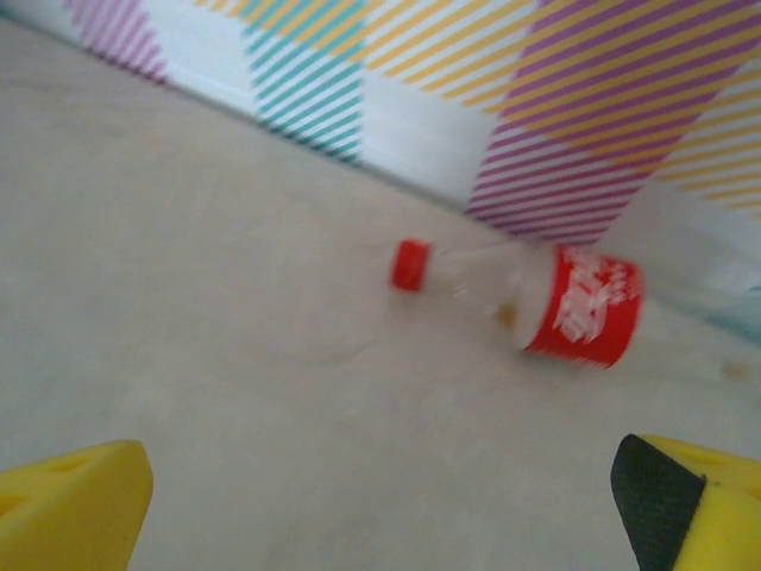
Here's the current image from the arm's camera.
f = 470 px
Is the bottle @ (x=572, y=303) to the gripper's left or to its right? Answer in JSON.
Answer: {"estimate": "right"}
Given the gripper's current pointing direction, how far ahead of the fingertips is the bottle @ (x=572, y=303), in centimetres? Answer in JSON.
Answer: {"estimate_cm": 14}
